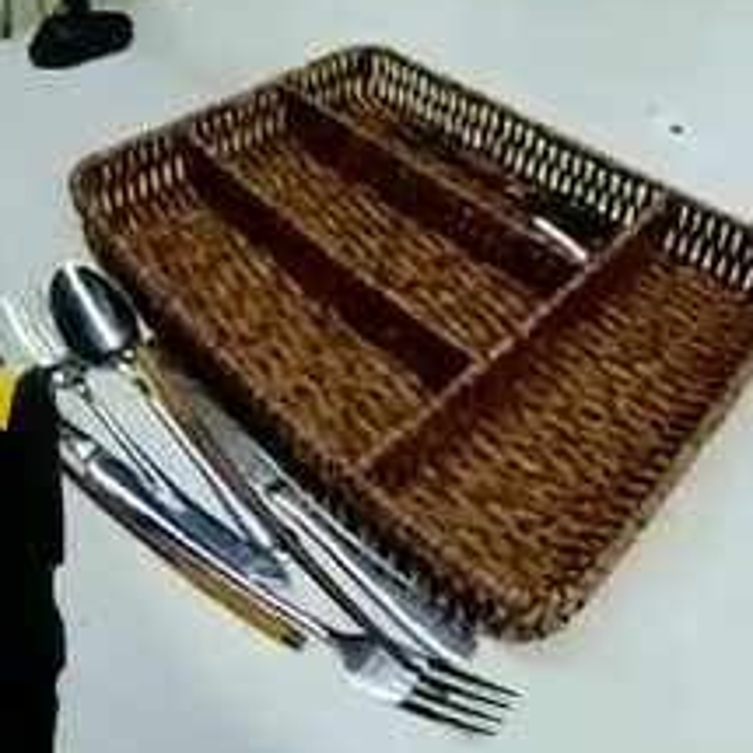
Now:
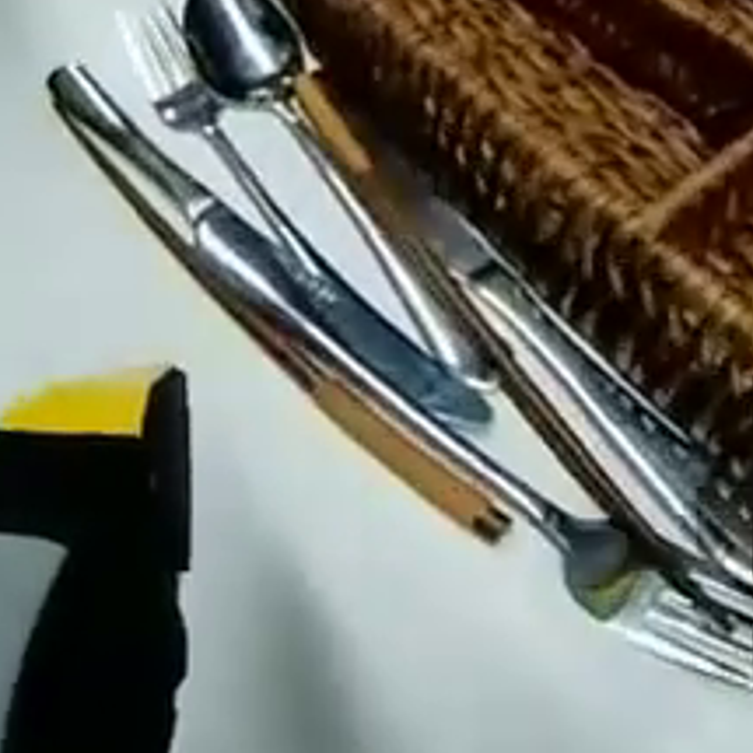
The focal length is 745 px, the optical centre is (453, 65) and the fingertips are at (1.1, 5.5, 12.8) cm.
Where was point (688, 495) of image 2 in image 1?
[415, 616]
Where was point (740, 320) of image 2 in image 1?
[414, 524]
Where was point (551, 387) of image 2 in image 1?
[323, 557]
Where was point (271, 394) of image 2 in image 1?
[149, 568]
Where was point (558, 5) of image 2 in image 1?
[321, 279]
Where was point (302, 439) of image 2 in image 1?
[171, 594]
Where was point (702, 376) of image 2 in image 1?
[405, 549]
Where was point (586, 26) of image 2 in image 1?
[341, 297]
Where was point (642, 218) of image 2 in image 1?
[357, 464]
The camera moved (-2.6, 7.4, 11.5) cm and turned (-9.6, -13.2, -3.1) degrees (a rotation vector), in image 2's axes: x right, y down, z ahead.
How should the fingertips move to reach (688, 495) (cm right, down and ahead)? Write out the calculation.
In image 1: (415, 616)
Lens distortion: too large to triangulate
Estimated depth ≈ 15.4 cm
Right of the camera ≈ 5.8 cm
Down from the camera ≈ 10.6 cm
Offset = (right, down, depth) - fingertips = (5.8, 10.6, 15.4) - (1.1, 5.5, 12.8) = (4.7, 5.1, 2.6) cm
Between the fingers? no
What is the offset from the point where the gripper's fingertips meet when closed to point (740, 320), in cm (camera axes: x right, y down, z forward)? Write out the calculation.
In image 1: (414, 524)
Lens distortion: too large to triangulate
Estimated depth ≈ 14.1 cm
Right of the camera ≈ 6.0 cm
Down from the camera ≈ 5.3 cm
Offset = (right, down, depth) - fingertips = (6.0, 5.3, 14.1) - (1.1, 5.5, 12.8) = (4.9, -0.2, 1.3) cm
Between the fingers? maybe
